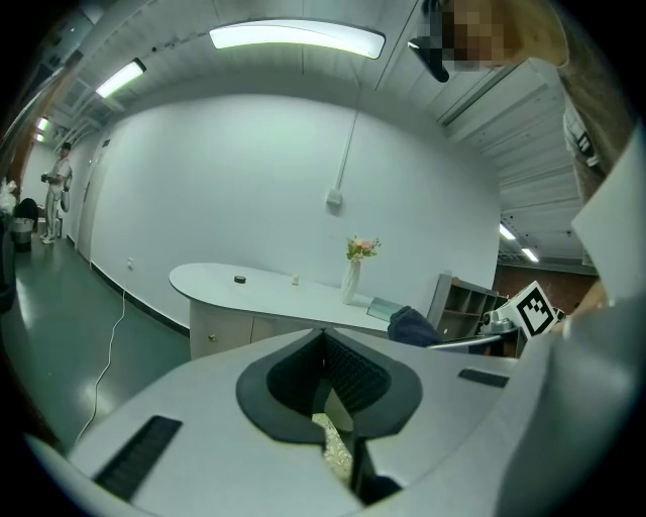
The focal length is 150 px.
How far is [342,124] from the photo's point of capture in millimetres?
958

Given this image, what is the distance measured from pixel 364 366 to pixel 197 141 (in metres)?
1.66

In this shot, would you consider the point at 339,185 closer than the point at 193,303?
No

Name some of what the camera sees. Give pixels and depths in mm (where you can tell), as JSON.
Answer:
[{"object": "cloth", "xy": [413, 326], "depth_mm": 200}, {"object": "seat", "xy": [335, 449]}]

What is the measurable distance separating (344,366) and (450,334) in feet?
5.75

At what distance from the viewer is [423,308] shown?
1091mm

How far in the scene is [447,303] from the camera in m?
1.06

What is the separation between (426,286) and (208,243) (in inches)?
66.33

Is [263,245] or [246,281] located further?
[263,245]

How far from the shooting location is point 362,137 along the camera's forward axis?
0.97m

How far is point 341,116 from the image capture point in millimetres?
954

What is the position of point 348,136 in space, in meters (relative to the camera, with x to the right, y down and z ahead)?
(0.210, -0.907, 0.966)

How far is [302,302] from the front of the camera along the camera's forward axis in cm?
58.7

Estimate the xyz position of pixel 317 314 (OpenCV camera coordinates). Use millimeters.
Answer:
(-11, 198, 507)

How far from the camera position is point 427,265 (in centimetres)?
107.1

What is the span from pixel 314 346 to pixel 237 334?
522 mm

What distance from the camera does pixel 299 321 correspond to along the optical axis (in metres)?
0.46

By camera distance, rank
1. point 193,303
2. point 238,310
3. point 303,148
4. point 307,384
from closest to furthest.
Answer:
1. point 307,384
2. point 238,310
3. point 193,303
4. point 303,148
